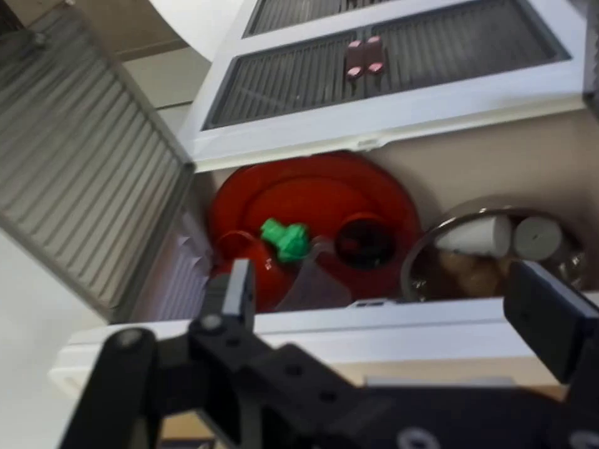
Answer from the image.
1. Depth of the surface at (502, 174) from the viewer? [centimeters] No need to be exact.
49 centimeters
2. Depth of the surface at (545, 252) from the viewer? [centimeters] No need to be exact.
46 centimeters
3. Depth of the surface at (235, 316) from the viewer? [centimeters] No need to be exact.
12 centimeters
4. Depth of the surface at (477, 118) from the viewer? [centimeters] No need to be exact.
42 centimeters
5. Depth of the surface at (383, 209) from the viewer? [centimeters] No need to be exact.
53 centimeters
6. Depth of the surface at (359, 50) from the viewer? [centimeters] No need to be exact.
57 centimeters
